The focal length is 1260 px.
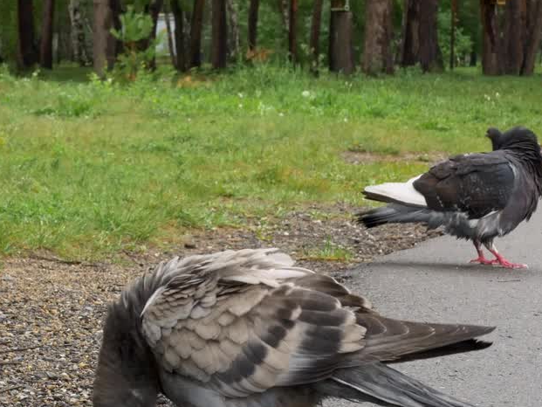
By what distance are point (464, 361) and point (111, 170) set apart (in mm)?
6896

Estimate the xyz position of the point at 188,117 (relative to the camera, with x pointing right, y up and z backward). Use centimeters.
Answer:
(-130, 135, -1974)

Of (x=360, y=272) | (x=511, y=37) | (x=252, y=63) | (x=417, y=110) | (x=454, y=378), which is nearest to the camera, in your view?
(x=454, y=378)

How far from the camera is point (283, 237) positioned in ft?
32.6

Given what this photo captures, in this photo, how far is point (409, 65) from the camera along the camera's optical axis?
1674 inches

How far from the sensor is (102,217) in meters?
9.71

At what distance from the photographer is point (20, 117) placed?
60.4 ft

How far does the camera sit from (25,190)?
11.1 meters

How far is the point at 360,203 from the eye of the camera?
12138mm

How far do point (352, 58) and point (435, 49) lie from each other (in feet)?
40.2

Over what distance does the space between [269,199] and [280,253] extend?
726 cm

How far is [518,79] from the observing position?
39602mm

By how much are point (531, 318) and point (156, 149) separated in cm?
832

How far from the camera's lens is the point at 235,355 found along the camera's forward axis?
4.15 m

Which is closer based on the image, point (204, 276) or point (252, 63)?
point (204, 276)

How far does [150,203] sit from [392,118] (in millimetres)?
11100

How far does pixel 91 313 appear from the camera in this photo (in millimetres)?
6954

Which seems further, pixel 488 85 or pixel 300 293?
pixel 488 85

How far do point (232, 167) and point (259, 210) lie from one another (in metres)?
2.74

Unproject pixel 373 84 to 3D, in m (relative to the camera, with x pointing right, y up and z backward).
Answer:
(2.31, 2.70, -28.89)

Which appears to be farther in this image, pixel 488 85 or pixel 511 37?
pixel 511 37

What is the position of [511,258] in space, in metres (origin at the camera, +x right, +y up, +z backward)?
(1.80, -0.42, -9.62)

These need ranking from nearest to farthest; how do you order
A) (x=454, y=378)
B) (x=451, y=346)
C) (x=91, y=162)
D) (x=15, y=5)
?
(x=451, y=346) < (x=454, y=378) < (x=91, y=162) < (x=15, y=5)
